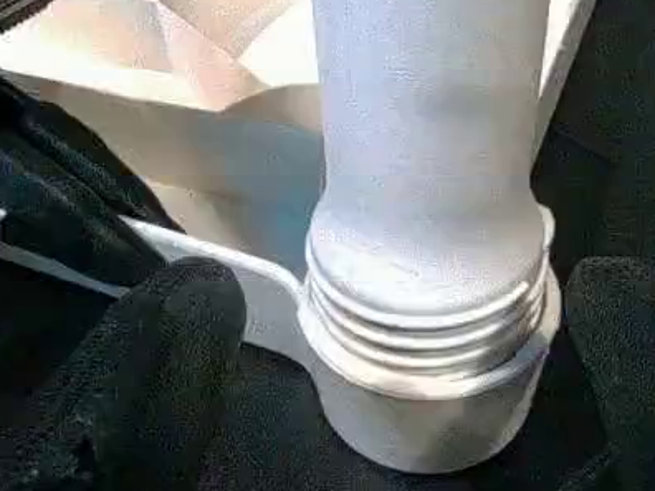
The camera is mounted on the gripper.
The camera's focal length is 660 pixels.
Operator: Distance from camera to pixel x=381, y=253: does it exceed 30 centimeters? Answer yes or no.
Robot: No
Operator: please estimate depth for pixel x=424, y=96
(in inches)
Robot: It's 4.7 inches away.
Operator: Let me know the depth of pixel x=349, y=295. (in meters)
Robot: Roughly 0.150 meters.
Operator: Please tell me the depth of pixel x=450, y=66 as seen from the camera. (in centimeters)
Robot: Roughly 11.6 centimeters.
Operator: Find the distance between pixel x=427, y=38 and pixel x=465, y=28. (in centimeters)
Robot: ~0.7 centimeters
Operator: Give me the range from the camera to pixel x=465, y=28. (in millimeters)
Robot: Roughly 113 millimeters.
